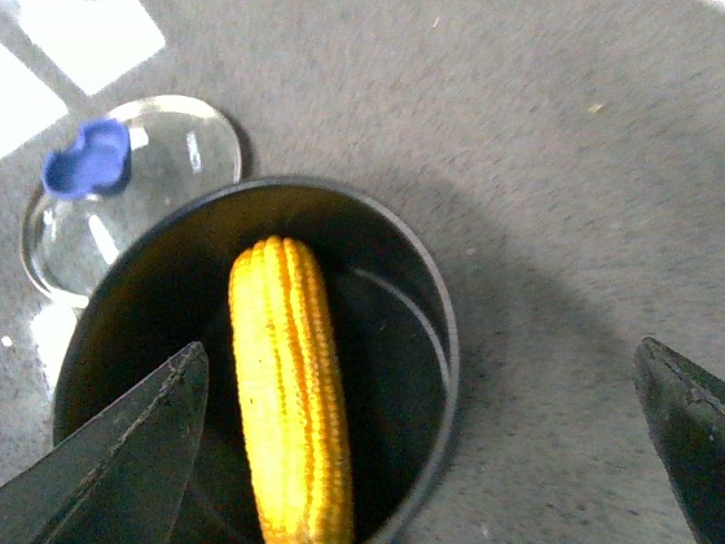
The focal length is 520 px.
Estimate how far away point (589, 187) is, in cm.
31.8
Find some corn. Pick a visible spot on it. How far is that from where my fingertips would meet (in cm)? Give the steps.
Where the fingertips would meet: pixel (417, 355), depth ~ 10.0 cm
Corn: pixel (293, 390), depth ~ 23.4 cm
Ahead = object depth - fingertip depth = 23.4 - 10.0 = 13.4 cm
Right of the fingertips ~ -4.6 cm
Down from the fingertips ~ 4.6 cm
Straight-line distance = sqrt(ahead**2 + right**2 + down**2) = sqrt(13.4**2 + (-4.6)**2 + 4.6**2) = 14.9 cm
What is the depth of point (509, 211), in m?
0.320
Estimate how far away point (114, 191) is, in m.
0.330
